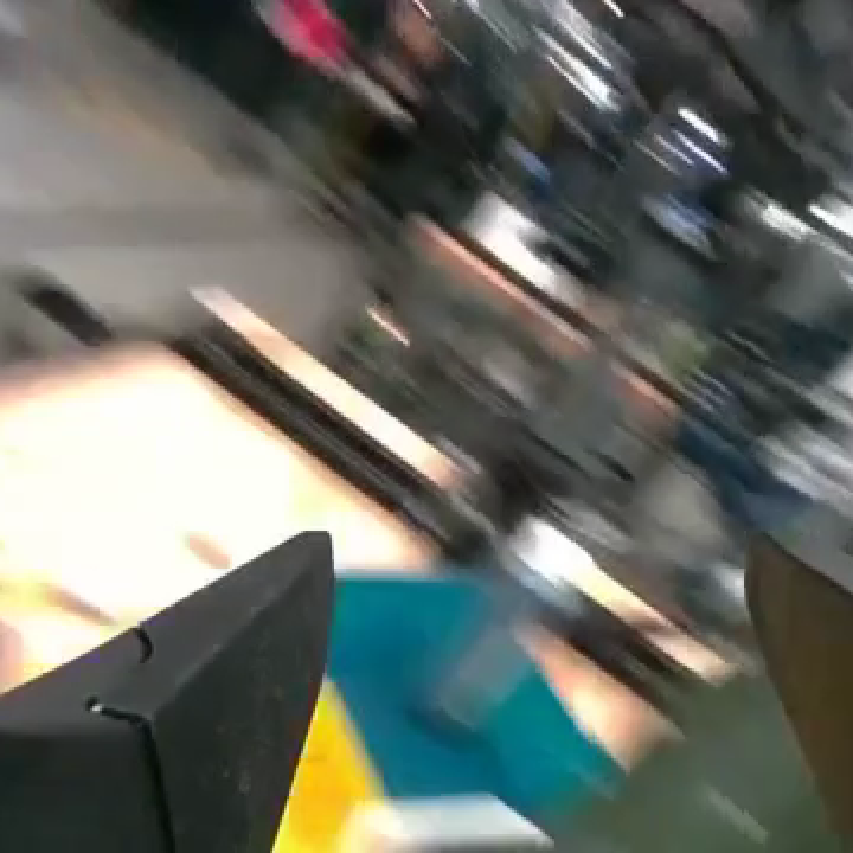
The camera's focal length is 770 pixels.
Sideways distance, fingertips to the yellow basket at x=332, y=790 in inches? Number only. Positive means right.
-4
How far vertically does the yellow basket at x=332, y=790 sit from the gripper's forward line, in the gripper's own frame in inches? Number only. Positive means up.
-10
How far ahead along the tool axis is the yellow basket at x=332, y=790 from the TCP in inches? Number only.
9
